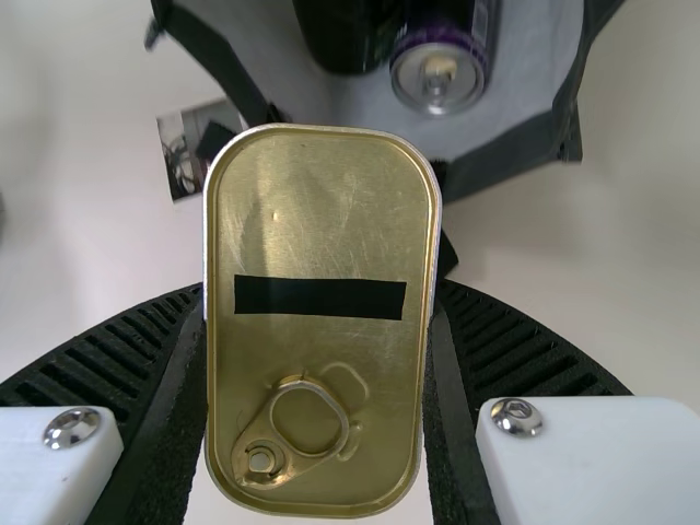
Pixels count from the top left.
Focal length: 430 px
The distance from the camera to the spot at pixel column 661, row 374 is 24.4 cm.
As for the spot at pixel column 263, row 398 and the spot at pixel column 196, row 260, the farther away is the spot at pixel column 196, row 260.
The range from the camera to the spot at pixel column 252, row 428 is 10.5 cm.
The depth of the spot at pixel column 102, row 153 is 31.3 cm.
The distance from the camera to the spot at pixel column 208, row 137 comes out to 30.8 cm.
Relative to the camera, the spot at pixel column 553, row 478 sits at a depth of 5.5 cm.
